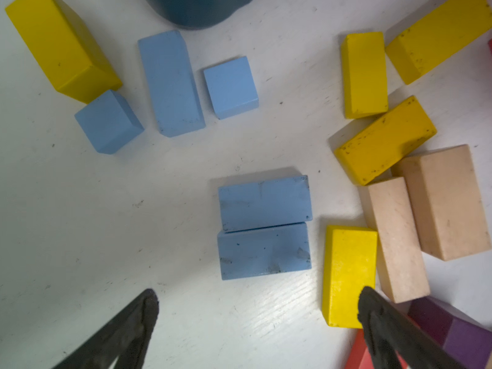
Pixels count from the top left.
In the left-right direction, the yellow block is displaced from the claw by 59 mm to the right.
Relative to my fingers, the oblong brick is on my left.
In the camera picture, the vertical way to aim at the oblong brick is up.
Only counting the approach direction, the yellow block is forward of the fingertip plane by 34 mm.
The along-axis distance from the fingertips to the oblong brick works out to 87 mm.
